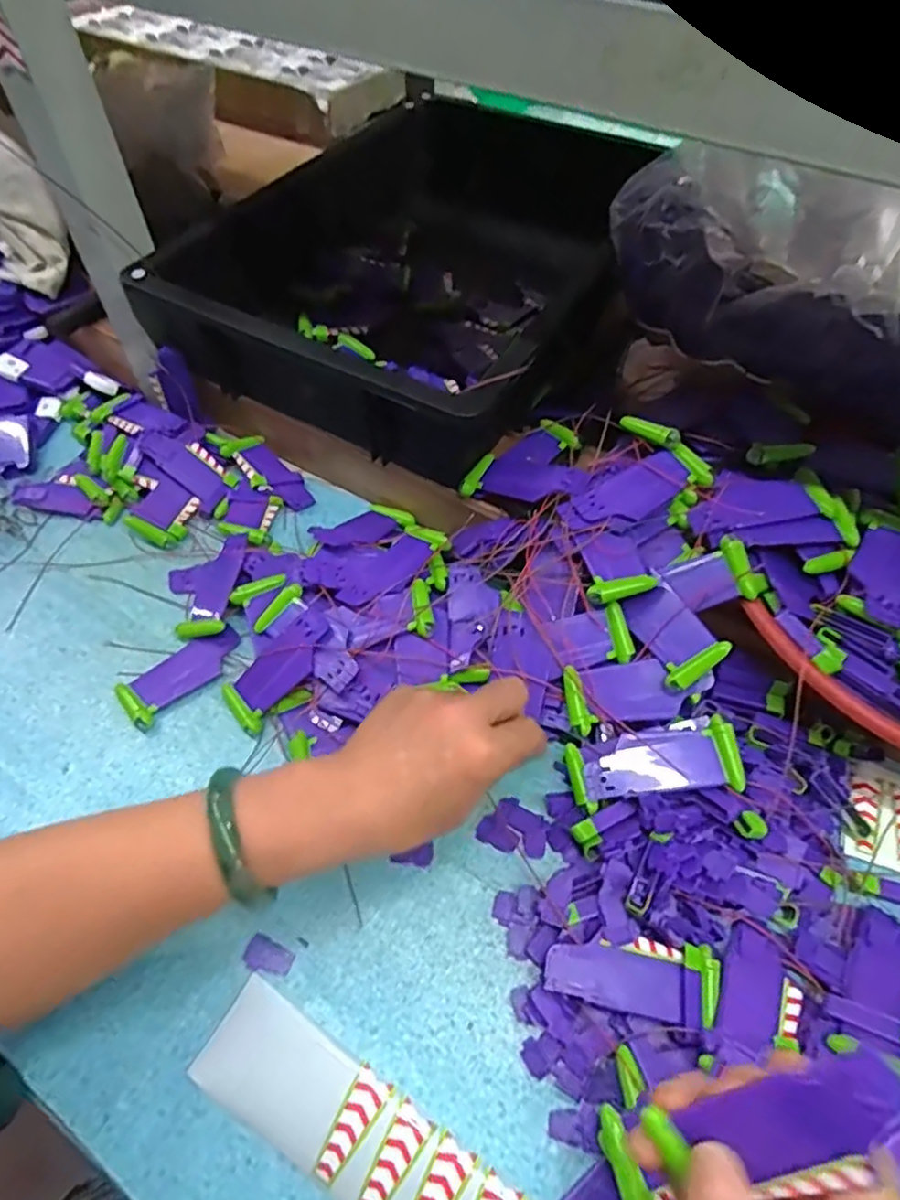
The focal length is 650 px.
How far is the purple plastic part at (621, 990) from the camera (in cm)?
34.2
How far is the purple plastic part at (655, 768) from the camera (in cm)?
38.6
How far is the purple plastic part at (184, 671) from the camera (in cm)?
46.1
